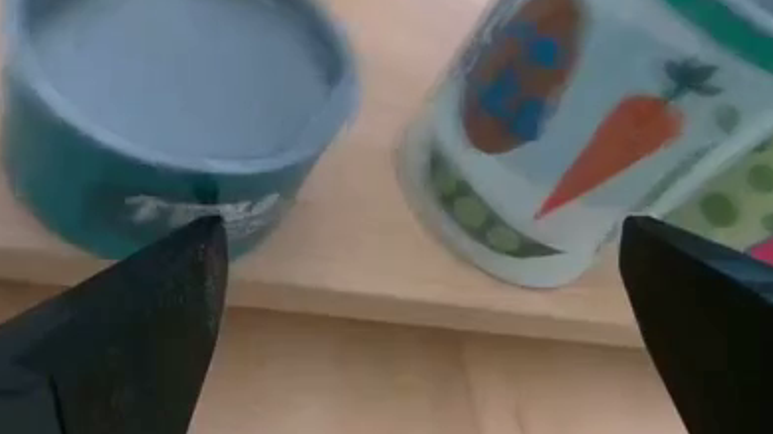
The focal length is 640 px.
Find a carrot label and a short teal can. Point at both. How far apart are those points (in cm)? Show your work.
Carrot label: at (619, 145), depth ≈ 12.1 cm
Short teal can: at (171, 165), depth ≈ 9.8 cm
Difference in the image plane ≈ 7.7 cm
Depth difference = 12.1 − 9.8 = 2.3 cm
Total distance = √(difference in the image plane² + depth difference²) = √(7.7² + 2.3²) = 8.0 cm
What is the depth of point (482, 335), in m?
0.195
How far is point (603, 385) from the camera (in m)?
0.202
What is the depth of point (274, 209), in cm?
12.1
